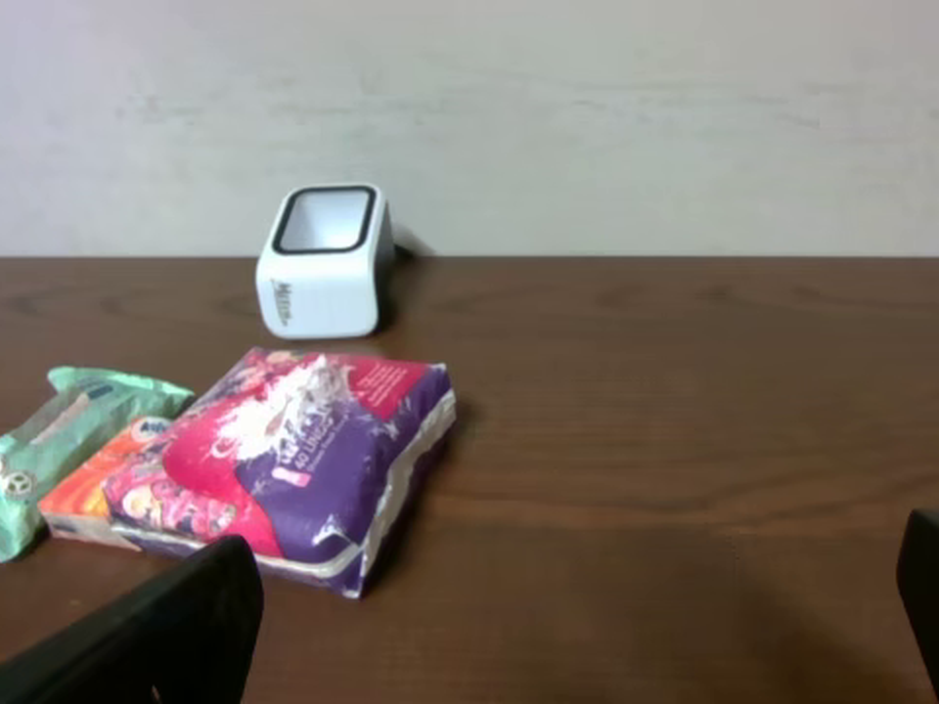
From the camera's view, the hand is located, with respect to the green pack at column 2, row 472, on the right.
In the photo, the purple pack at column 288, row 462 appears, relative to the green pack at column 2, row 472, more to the right.
